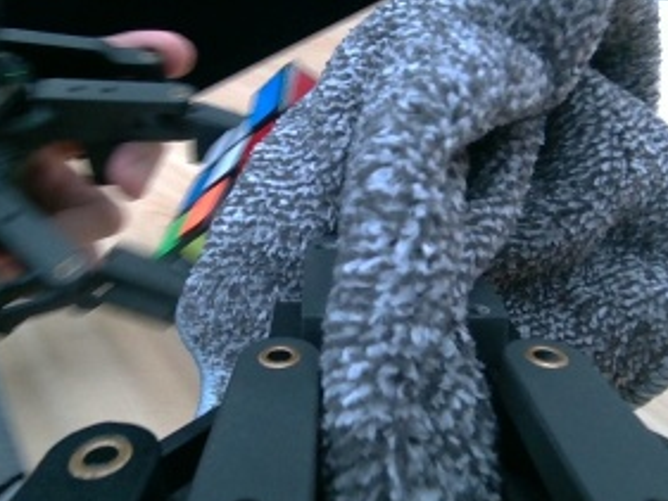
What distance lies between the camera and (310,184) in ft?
0.30

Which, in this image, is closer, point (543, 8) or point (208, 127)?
point (543, 8)

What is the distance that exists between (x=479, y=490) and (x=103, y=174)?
181mm

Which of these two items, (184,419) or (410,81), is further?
(184,419)

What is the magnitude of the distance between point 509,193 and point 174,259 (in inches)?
3.72

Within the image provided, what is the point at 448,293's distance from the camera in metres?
0.07

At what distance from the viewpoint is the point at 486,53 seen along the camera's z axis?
0.254 ft

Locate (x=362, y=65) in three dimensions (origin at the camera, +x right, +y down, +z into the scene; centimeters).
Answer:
(0.5, -3.2, 9.0)

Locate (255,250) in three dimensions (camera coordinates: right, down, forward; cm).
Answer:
(-1.4, 0.0, 9.3)

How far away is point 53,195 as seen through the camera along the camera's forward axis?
194 millimetres

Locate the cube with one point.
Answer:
(234, 162)

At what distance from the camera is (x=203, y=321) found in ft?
0.32

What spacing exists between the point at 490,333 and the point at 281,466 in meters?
0.04

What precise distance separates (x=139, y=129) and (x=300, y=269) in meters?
0.12

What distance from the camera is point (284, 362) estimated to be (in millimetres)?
71

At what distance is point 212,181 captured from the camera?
0.16 meters

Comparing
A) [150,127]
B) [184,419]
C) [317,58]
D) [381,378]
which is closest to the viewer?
[381,378]

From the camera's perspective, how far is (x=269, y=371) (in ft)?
0.23
